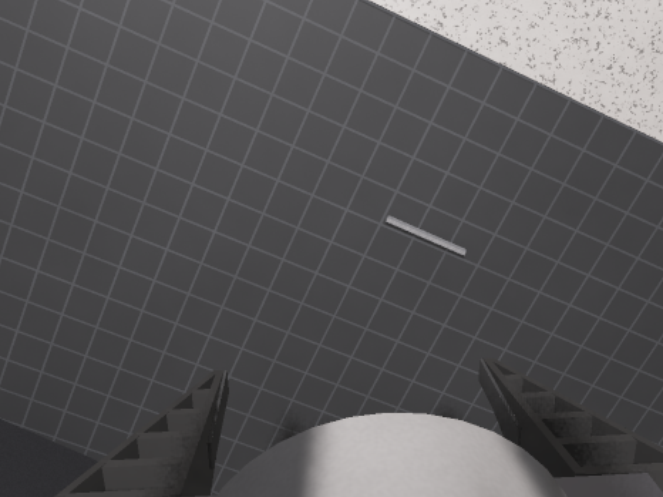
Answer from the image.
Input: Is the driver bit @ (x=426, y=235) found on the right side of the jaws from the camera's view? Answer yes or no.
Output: Yes.
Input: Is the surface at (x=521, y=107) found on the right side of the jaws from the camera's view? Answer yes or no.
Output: Yes.
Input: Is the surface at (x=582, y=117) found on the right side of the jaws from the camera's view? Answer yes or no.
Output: Yes.
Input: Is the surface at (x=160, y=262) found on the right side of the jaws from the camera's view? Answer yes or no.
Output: No.
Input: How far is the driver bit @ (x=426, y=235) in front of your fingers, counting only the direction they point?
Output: 10.6 cm.
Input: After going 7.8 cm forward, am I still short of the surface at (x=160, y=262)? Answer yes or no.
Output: Yes.
